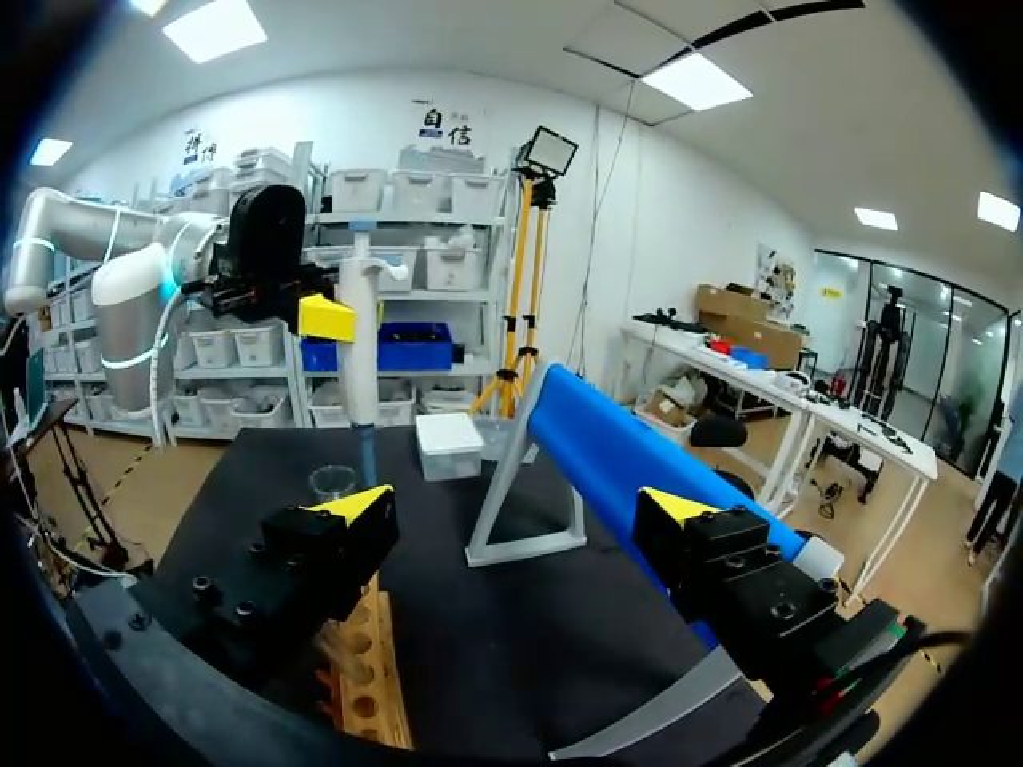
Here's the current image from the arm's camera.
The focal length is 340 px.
To fit around the white box at x=449, y=440, the fingers should spread 10.6 centimeters.
The depth of the white box at x=449, y=440 is 55.7 centimeters.
